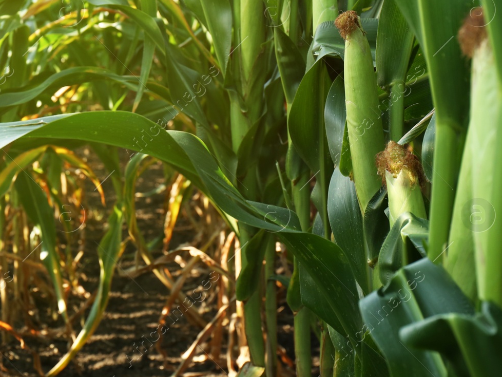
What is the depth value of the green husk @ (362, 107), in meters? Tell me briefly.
Looks like 0.714 metres.
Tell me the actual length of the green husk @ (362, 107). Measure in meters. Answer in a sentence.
It's about 0.214 metres long.
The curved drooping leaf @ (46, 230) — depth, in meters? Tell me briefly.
Maybe 1.428 metres.
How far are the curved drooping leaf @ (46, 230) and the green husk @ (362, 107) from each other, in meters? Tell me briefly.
Looks like 0.890 metres.
